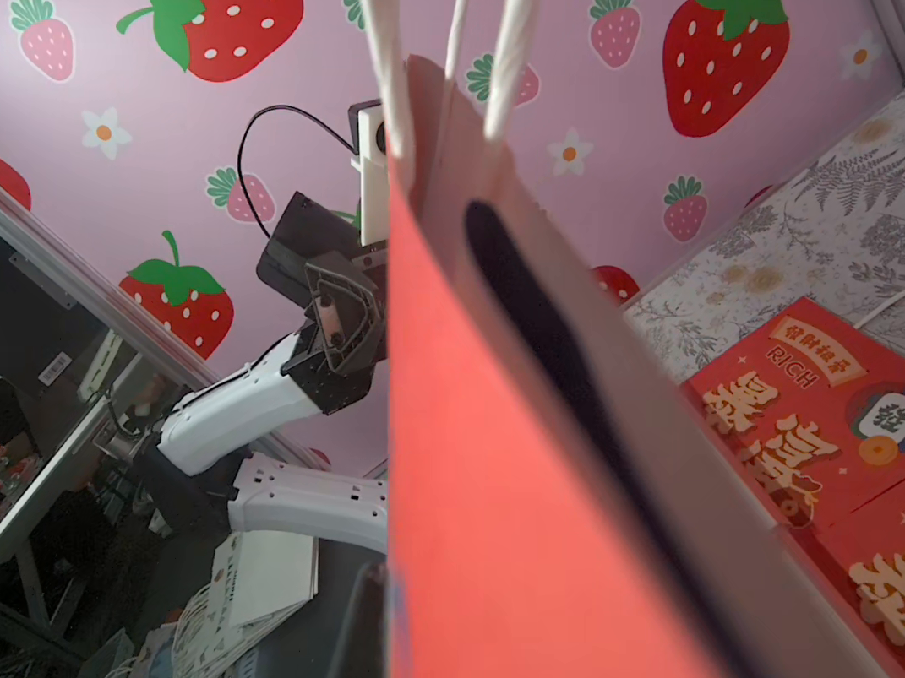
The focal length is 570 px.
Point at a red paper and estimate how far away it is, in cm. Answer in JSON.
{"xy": [834, 420], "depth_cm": 51.3}
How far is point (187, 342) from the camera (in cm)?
85.8
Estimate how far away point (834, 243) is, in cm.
64.1
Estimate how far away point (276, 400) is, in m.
0.492
